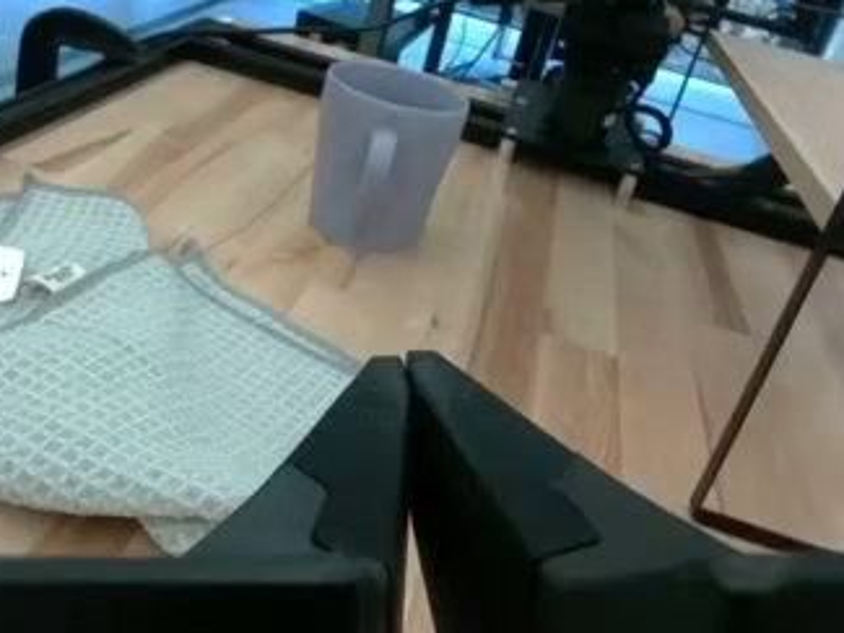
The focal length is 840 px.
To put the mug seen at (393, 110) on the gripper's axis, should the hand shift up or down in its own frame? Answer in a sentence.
For pointing at the mug seen at (393, 110), the required vertical shift in the gripper's own frame is down.

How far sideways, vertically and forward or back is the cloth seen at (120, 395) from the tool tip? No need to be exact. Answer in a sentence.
The arm brings its fingertips to the cloth seen at (120, 395) by translating the gripper 87 mm to the left, 107 mm down and 184 mm forward.

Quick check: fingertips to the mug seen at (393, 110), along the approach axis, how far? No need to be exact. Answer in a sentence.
The gripper's remaining advance to be level with the mug seen at (393, 110) is 372 mm.

